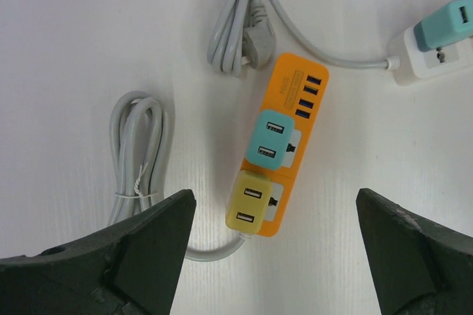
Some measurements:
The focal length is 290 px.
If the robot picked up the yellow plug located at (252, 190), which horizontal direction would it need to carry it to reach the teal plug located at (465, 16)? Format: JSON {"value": "right"}
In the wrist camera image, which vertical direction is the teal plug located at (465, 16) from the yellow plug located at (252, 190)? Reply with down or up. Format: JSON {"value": "up"}
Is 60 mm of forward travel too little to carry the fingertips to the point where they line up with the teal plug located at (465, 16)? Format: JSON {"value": true}
